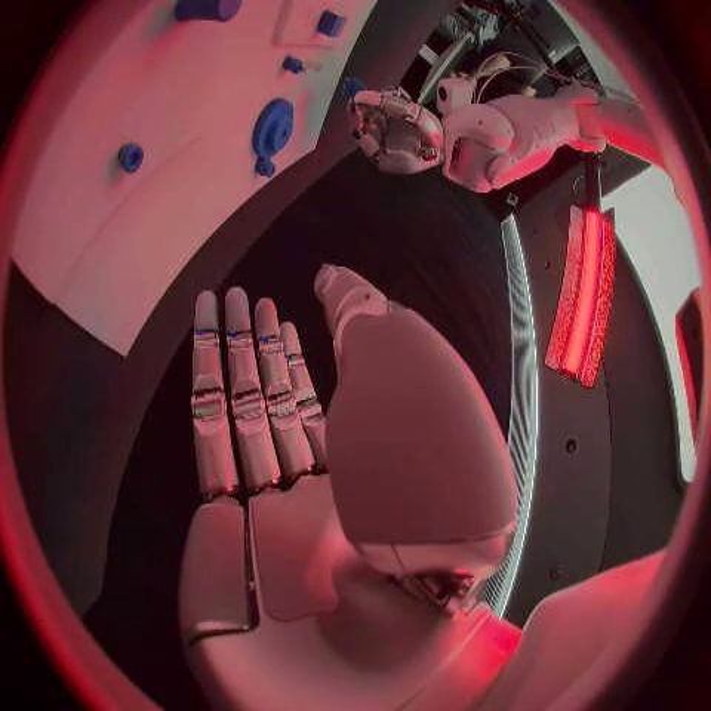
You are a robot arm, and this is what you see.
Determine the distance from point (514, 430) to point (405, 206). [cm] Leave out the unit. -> 143.9
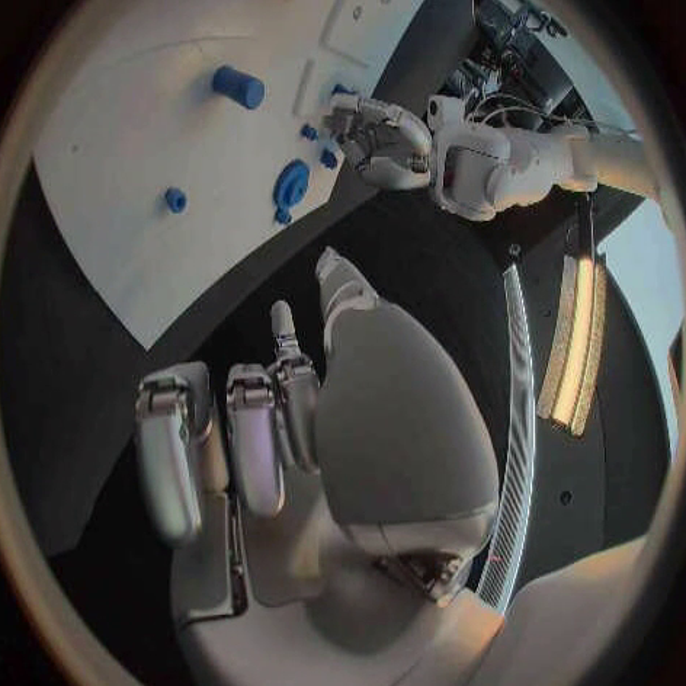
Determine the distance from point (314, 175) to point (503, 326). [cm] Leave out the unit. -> 195.1
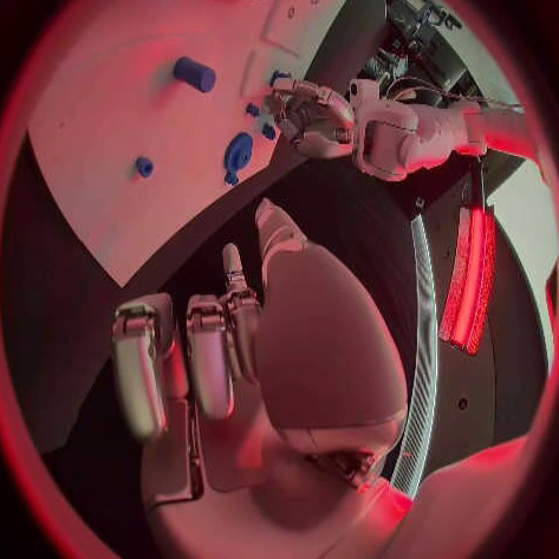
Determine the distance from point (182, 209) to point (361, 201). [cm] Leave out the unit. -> 163.6
